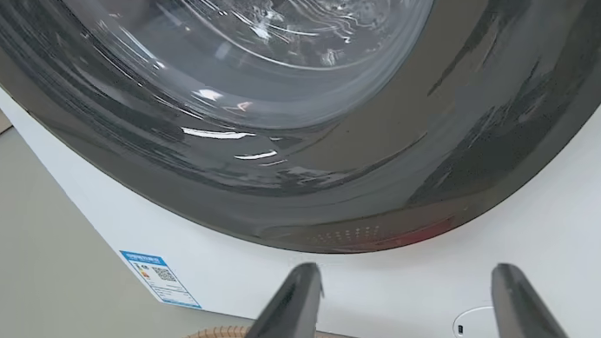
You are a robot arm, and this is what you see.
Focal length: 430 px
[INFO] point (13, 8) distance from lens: 39.1 centimeters
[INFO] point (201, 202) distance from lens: 40.9 centimeters
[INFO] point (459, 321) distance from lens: 43.4 centimeters
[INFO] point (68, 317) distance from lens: 77.5 centimeters
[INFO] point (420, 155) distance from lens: 29.1 centimeters
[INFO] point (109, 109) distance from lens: 40.7 centimeters
